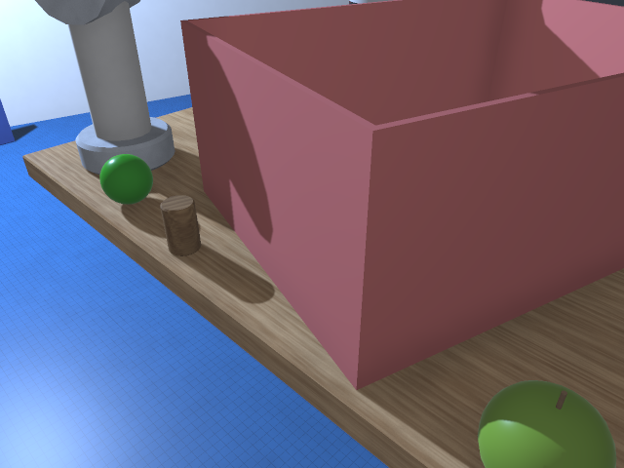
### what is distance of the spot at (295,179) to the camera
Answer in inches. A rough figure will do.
12

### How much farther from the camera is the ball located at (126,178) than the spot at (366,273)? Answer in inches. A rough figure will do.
9

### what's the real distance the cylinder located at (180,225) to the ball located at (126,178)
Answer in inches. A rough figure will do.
4

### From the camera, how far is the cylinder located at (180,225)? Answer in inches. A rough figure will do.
16

